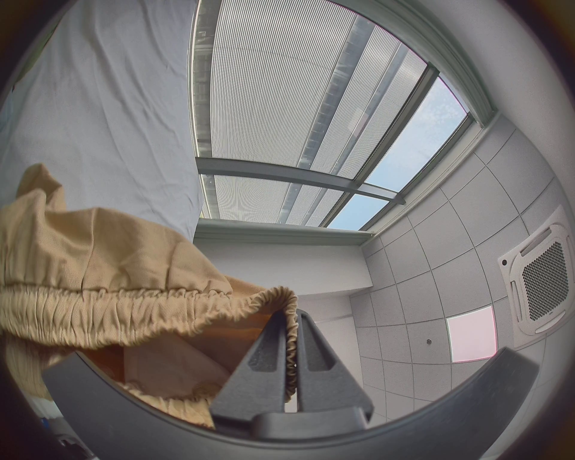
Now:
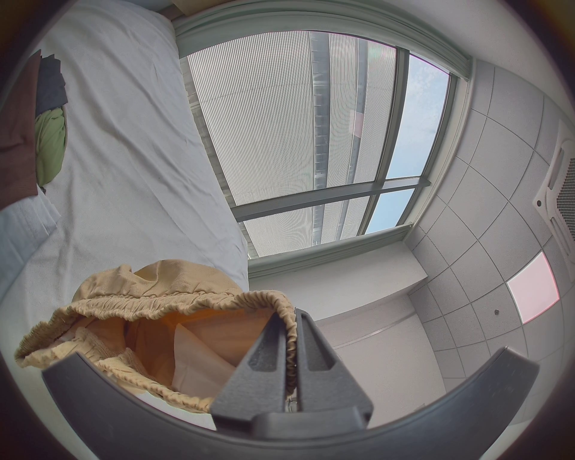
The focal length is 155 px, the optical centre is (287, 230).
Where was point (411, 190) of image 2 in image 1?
[385, 202]
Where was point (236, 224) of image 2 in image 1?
[197, 175]
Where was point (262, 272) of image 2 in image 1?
[211, 234]
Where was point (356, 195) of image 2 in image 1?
[332, 186]
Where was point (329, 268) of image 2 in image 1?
[282, 250]
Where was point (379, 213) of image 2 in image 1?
[347, 212]
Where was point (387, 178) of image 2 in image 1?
[366, 182]
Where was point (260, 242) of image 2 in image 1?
[221, 203]
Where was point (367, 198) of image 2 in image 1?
[341, 193]
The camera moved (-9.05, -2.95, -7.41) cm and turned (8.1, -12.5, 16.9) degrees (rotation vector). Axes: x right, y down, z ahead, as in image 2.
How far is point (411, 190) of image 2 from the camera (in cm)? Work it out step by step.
Same point in image 1: (385, 202)
Lens distortion: too large to triangulate
Depth by eye ~ 182.7 cm
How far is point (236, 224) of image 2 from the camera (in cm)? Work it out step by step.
Same point in image 1: (197, 175)
Lens distortion: too large to triangulate
Depth by eye ~ 142.1 cm
